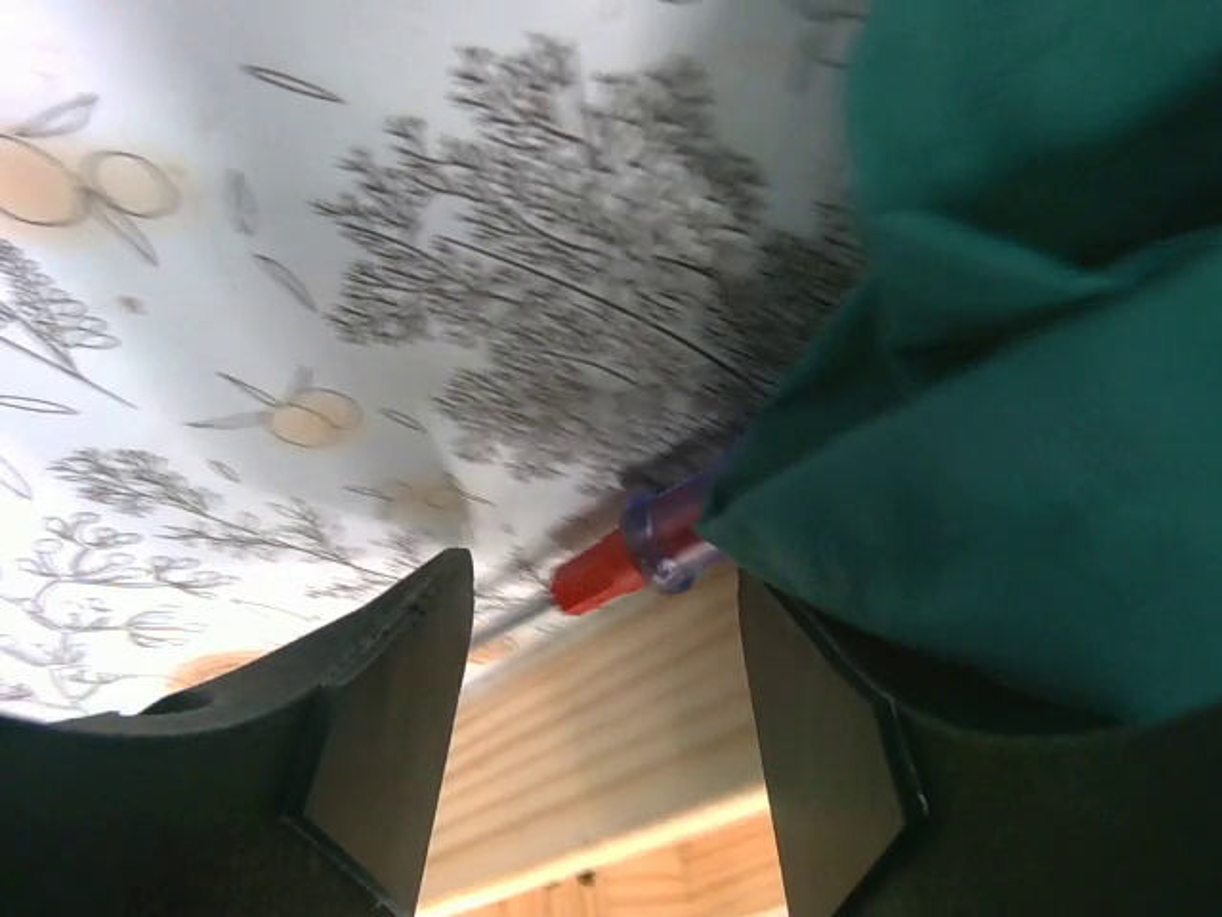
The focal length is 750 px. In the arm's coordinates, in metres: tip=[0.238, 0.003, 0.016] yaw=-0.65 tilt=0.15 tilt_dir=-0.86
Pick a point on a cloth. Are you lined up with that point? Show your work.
Cloth: pixel (1062, 148)
Spot straight below the gripper: (604, 563)
Offset right in the picture ~ 0.054 m
Offset up in the picture ~ 0.084 m
Picture right, in the arm's axes = (cos(yaw), sin(yaw)) = (cos(-0.65), sin(-0.65)) = (0.796, -0.605)
Picture up, in the arm's axes = (-sin(yaw), cos(yaw)) = (0.605, 0.796)
Move = offset right * picture right + offset up * picture up = 0.054 * (0.796, -0.605) + 0.084 * (0.605, 0.796) = (0.094, 0.034) m
Target = tip + move = (0.238, 0.003) + (0.094, 0.034) = (0.332, 0.037) m
Length of the move = sqrt(0.094**2 + 0.034**2) = 0.100 m
Lined up (within 0.02 m)? 0.100 >= 0.02, so no
